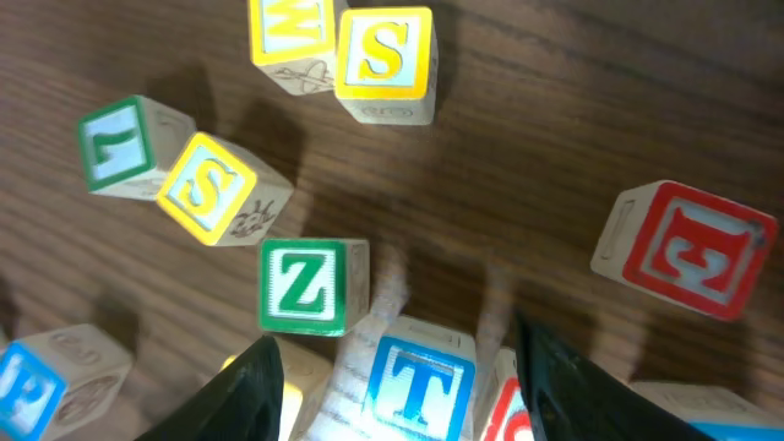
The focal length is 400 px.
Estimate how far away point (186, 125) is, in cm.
16.6
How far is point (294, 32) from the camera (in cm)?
13.2
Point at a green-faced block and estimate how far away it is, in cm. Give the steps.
Position in the image: (314, 270)
Opposite edges: (313, 239), (313, 333)
Span in the image = 333 − 239 = 94 px
Real span ≈ 3.0 cm
Distance = focal length × real span / span in the image = 400 × 3.0 / 94 = 12.8 cm
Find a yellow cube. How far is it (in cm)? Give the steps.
Position in the image: (224, 194)
Opposite edges: (176, 164), (268, 226)
Span in the image = √((268 − 176)² + (226 − 164)²) = 111 px
Real span ≈ 4.0 cm
Distance = focal length × real span / span in the image = 400 × 4.0 / 111 = 14.4 cm
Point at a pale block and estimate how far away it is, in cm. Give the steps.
Position in the image: (135, 134)
Opposite edges: (107, 195), (149, 99)
Span in the image = √((149 − 107)² + (195 − 99)²) = 105 px
Real span ≈ 4.0 cm
Distance = focal length × real span / span in the image = 400 × 4.0 / 105 = 15.2 cm
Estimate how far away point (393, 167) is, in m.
0.15
